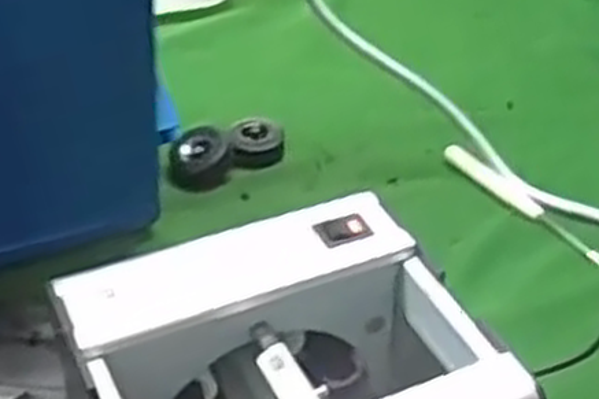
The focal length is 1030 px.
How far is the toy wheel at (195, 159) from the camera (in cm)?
63.6
